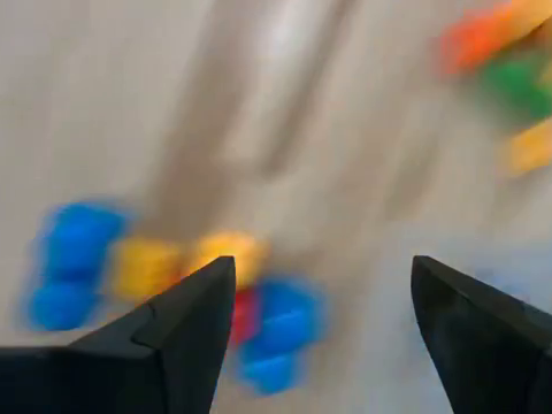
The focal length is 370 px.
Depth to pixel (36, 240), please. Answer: 24.0 centimetres
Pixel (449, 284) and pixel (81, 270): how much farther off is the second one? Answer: 12.0 centimetres
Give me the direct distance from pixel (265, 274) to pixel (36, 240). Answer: 15.0 centimetres
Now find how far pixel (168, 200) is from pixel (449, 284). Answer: 20.4 centimetres
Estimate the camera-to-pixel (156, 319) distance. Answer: 6.9 centimetres
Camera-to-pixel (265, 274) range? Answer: 27.4 centimetres
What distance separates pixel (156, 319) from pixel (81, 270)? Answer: 15.9 centimetres
